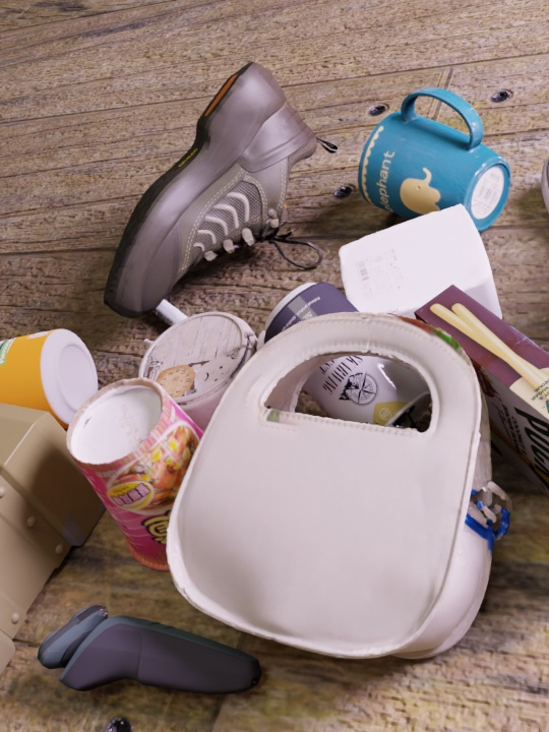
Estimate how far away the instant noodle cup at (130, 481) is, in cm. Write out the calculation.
Endpoints: (74, 416), (168, 570)
Real size ~ 12.0 cm
Size in the image = sqrt((168 - 74)**2 + (570 - 416)**2) = 180 px
Focal length ~ 930 px
Depth = focal length * real size / size in the image = 930 * 12.0 / 180 = 62.0 cm
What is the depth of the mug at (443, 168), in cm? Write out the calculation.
Endpoints: (357, 175), (511, 175)
Real size ~ 12.4 cm
Size in the image = 511 - 357 = 154 px
Depth = focal length * real size / size in the image = 930 * 12.4 / 154 = 74.9 cm
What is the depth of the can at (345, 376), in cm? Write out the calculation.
Endpoints: (287, 294), (408, 424)
Real size ~ 12.1 cm
Size in the image = sqrt((408 - 287)**2 + (424 - 294)**2) = 178 px
Depth = focal length * real size / size in the image = 930 * 12.1 / 178 = 63.2 cm
